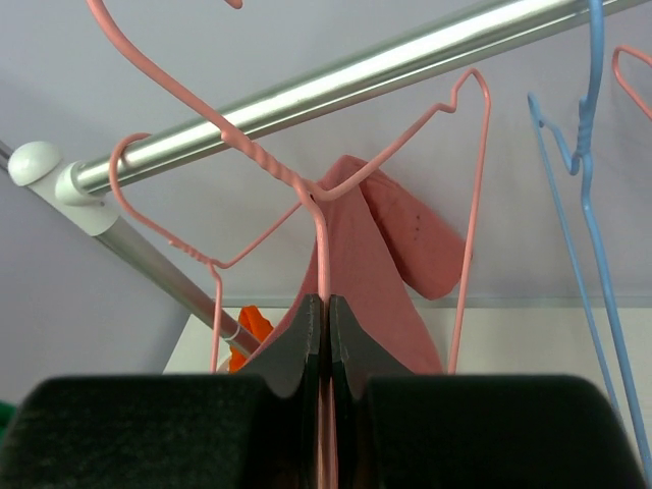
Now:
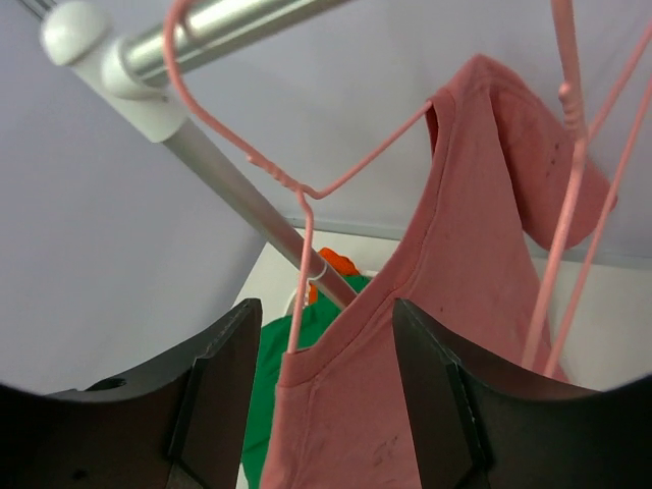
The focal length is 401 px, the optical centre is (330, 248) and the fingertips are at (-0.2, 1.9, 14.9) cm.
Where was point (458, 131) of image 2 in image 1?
[335, 212]
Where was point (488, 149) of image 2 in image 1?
[362, 223]
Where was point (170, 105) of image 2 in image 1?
[106, 208]
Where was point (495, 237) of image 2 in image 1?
[378, 291]
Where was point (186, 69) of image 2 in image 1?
[123, 185]
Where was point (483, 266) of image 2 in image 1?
[370, 314]
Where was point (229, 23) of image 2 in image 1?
[157, 158]
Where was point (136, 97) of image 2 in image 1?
[79, 204]
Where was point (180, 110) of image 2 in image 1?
[114, 211]
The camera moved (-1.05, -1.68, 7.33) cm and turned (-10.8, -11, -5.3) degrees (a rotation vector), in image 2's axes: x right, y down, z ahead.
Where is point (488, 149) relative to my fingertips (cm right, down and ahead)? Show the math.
Match in image 1: (362, 223)
Lens distortion: small
Without the rotation = (362, 223) rotated by (10.8, 11, 5.3) degrees = (450, 150)
Disparity in x = 450 - 488 = -38 px
Pixels from centre = 450 - 330 = 120 px
Depth = (focal length * move right - pixels from centre * move ahead) / disparity = (401 * (-1.05) - 120 * 7.33) / (-38) = (-421.05 - 879.6) / (-38) = -1300.65 / (-38) = 34.2 cm
Right of the camera ≈ 13.6 cm
Down from the camera ≈ -8.6 cm
From the fingertips = (right, down, depth) - fingertips = (13.6, -8.6, 34.2) - (-0.2, 1.9, 14.9) = (13.8, -10.5, 19.3) cm
Would the fingertips close on that exact spot? no
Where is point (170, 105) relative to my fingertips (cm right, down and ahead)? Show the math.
Match in image 1: (106, 208)
Lens distortion: small
Without the rotation = (106, 208) rotated by (10.8, 11, 5.3) degrees = (199, 119)
Disparity in x = 199 - 170 = 29 px
Pixels from centre = 199 - 330 = -131 px
Depth = (focal length * move right - pixels from centre * move ahead) / disparity = (401 * (-1.05) - (-131) * 7.33) / 29 = (-421.05 - (-960.23)) / 29 = 539.18 / 29 = 18.6 cm
Right of the camera = (x - centre x) * depth / focal length = (170 - 330) * 18.6 / 401 = -7.4 cm
Down from the camera = (y - centre y) * depth / focal length = (105 - 248) * 18.6 / 401 = -6.6 cm
From the fingertips = (right, down, depth) - fingertips = (-7.4, -6.6, 18.6) - (-0.2, 1.9, 14.9) = (-7.2, -8.5, 3.7) cm
Would the fingertips close on that exact spot? no
